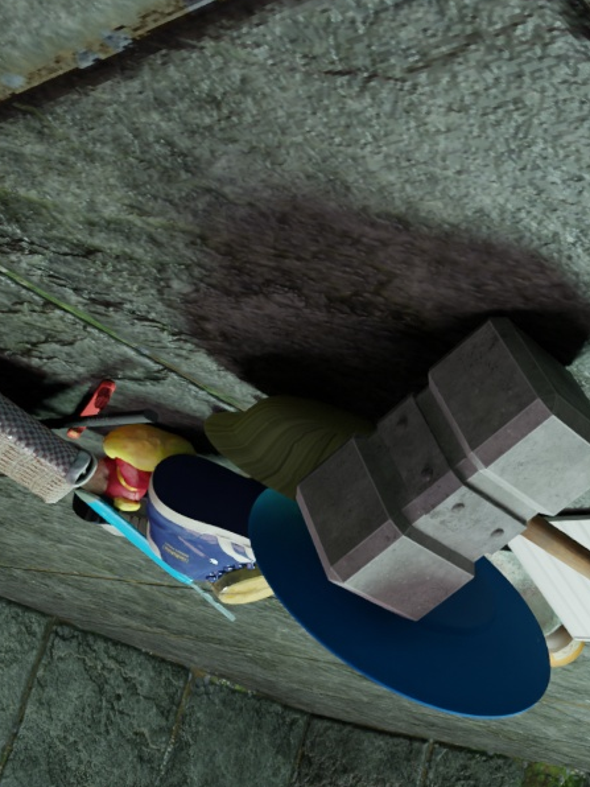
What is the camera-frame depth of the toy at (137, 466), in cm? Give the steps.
Edge pixels: (114, 506), (183, 437)
Real span across the line of sight ≈ 9.1 cm
Span in the image = √((183 − 114)² + (506 − 437)²) = 98 px
Focal length ≈ 1210 px
Distance = focal length × real span ÷ span in the image = 1210 × 9.1 ÷ 98 = 112.4 cm
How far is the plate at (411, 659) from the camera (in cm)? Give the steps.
Edge pixels: (257, 565), (550, 661)
Real span across the line of sight ≈ 20.2 cm
Span in the image = √((550 − 257)² + (661 − 565)²) = 308 px
Distance = focal length × real span ÷ span in the image = 1210 × 20.2 ÷ 308 = 79.4 cm
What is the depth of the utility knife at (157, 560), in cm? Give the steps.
Edge pixels: (79, 490), (232, 621)
Real span across the line of sight ≈ 19.8 cm
Span in the image = √((232 − 79)² + (621 − 490)²) = 201 px
Distance = focal length × real span ÷ span in the image = 1210 × 19.8 ÷ 201 = 119.2 cm
